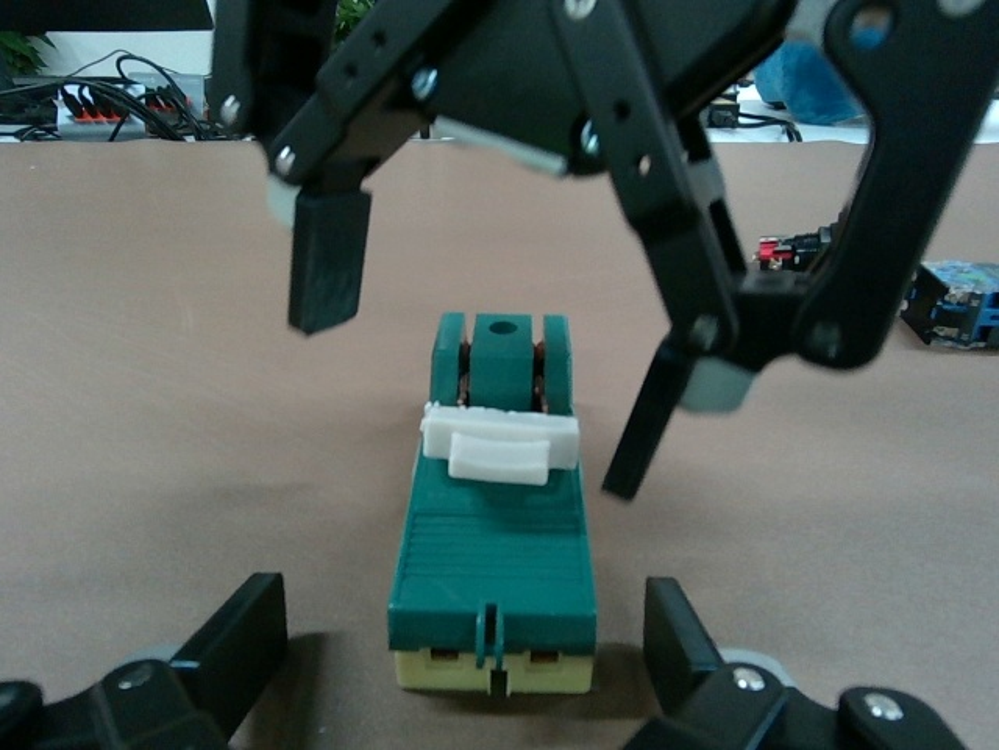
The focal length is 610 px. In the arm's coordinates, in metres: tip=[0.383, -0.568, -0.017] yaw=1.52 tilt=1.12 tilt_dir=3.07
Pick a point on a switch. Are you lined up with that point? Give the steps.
Switch: pixel (497, 539)
Spot straight below the gripper: (466, 610)
Offset right in the picture ~ 0.008 m
Offset up in the picture ~ -0.009 m, ignoring height (the point only appears above the landing spot because of the viewpoint)
Picture right, in the arm's axes = (cos(yaw), sin(yaw)) = (cos(1.52), sin(1.52)) = (0.051, 0.999)
Picture up, in the arm's axes = (-sin(yaw), cos(yaw)) = (-0.999, 0.051)
Move = offset right * picture right + offset up * picture up = 0.008 * (0.051, 0.999) + (-0.009) * (-0.999, 0.051) = (0.009, 0.008) m
Target = tip + move = (0.383, -0.568) + (0.009, 0.008) = (0.392, -0.560) m
Length of the move = sqrt(0.009**2 + 0.008**2) = 0.012 m
Lined up (within 0.02 m)? 0.012 < 0.02, so yes
